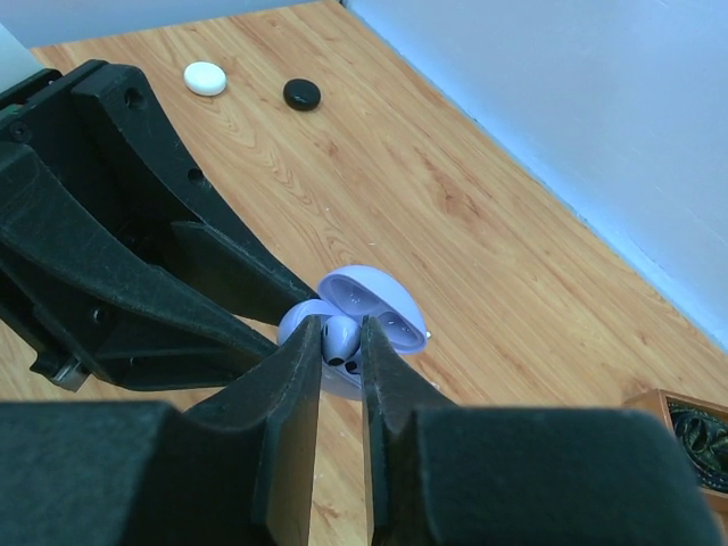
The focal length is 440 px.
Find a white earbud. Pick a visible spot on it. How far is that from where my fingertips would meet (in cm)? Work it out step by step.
Where the fingertips would meet: at (341, 328), depth ≈ 14.9 cm
White earbud: at (342, 330), depth ≈ 15.1 cm
Ahead = object depth - fingertip depth = 15.1 - 14.9 = 0.2 cm
Right of the fingertips ≈ 0.0 cm
Down from the fingertips ≈ 0.1 cm
Distance = sqrt(ahead^2 + right^2 + down^2) = sqrt(0.2^2 + 0.0^2 + 0.1^2) = 0.2 cm
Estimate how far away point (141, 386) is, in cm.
17.1
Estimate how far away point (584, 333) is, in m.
0.505
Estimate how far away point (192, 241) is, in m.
0.164
